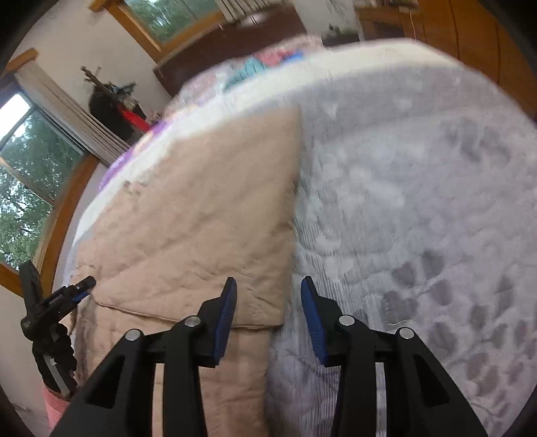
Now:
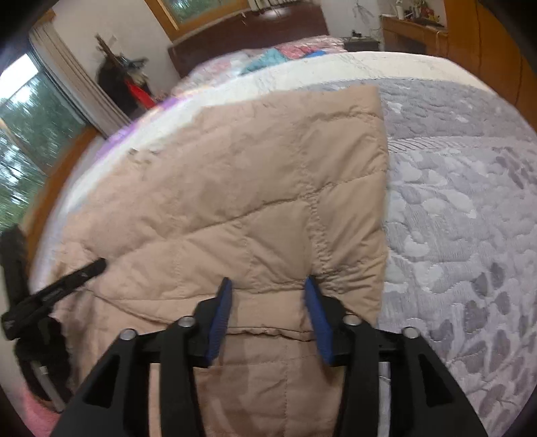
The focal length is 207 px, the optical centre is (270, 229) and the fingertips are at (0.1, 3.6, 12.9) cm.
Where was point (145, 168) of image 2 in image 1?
[136, 199]
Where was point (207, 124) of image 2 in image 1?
[179, 156]
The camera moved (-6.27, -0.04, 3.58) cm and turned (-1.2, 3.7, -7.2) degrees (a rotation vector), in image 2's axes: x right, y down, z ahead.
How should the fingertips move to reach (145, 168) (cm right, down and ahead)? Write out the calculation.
In image 1: (136, 199)
Lens distortion: too large to triangulate
Estimated depth ≈ 26.5 cm
Right of the camera ≈ -19.1 cm
Down from the camera ≈ -9.3 cm
From the fingertips = (right, down, depth) - fingertips = (-19.1, -9.3, 26.5) - (0.1, 3.6, 12.9) = (-19.2, -12.9, 13.6) cm
Between the fingers? no
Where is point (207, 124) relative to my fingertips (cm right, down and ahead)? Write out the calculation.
In image 1: (179, 156)
Lens distortion: too large to triangulate
Estimated depth ≈ 25.1 cm
Right of the camera ≈ -8.7 cm
Down from the camera ≈ -14.6 cm
From the fingertips = (right, down, depth) - fingertips = (-8.7, -14.6, 25.1) - (0.1, 3.6, 12.9) = (-8.8, -18.2, 12.2) cm
Between the fingers? no
